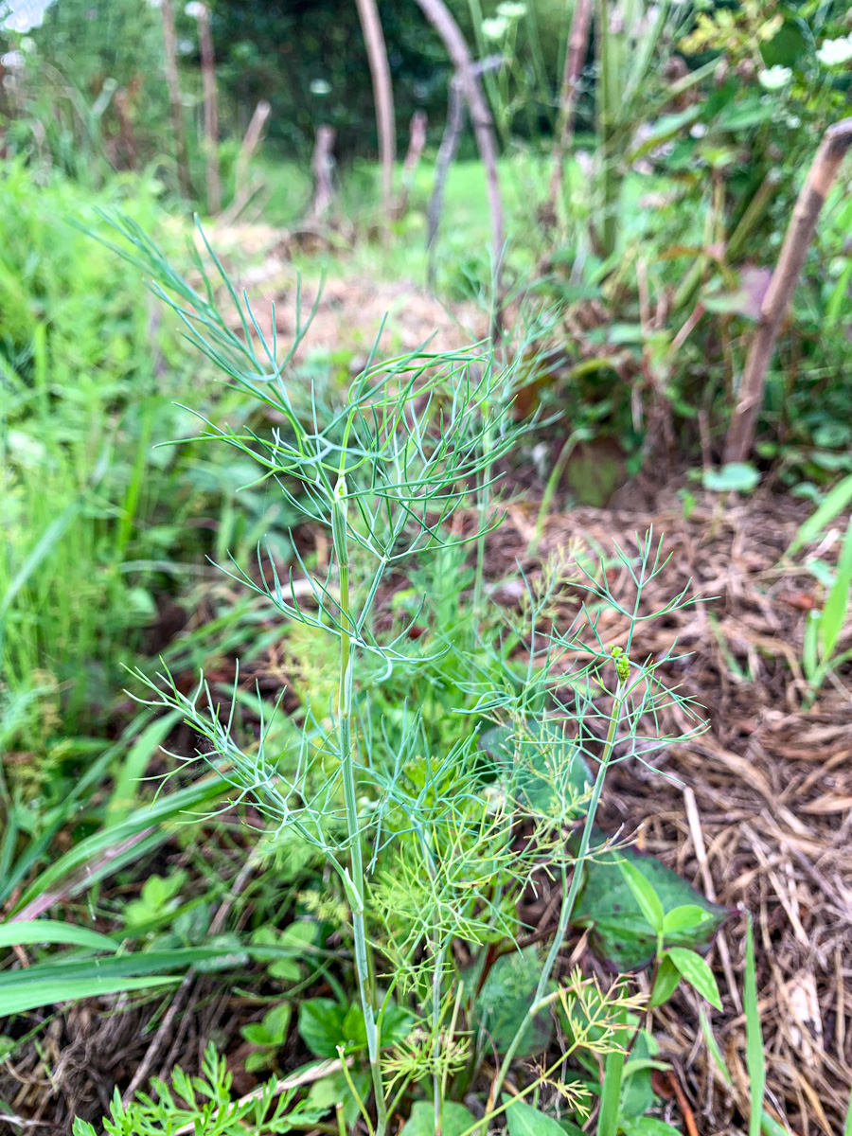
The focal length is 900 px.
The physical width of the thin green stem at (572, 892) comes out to 4 mm.
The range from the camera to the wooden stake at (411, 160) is 2632 mm.
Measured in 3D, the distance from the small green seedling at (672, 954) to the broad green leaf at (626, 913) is 46 mm.
